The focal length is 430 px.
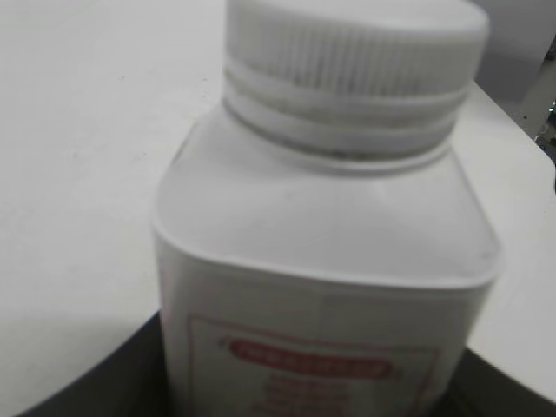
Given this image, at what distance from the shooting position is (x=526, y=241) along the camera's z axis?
0.703 ft

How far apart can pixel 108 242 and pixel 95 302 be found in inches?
1.23

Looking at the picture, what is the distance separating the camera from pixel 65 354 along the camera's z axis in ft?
0.445

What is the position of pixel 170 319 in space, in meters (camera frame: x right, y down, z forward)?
(-0.025, 0.029, 0.099)

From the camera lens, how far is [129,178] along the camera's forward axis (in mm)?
217

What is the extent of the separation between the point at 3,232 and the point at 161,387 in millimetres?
124

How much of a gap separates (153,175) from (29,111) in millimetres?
98

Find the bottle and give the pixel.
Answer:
(321, 261)

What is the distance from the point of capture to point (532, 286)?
187mm

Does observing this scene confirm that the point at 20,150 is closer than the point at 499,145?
Yes

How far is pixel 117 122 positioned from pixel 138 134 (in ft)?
0.063

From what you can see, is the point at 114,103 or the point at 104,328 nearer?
the point at 104,328

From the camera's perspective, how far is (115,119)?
264mm

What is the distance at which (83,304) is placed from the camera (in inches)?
5.98

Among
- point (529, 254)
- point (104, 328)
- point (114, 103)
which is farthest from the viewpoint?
point (114, 103)

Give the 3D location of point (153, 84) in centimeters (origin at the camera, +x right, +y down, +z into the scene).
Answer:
(-9.2, -8.1, 31.7)

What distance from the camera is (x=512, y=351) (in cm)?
15.3

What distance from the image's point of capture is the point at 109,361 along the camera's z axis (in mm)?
83
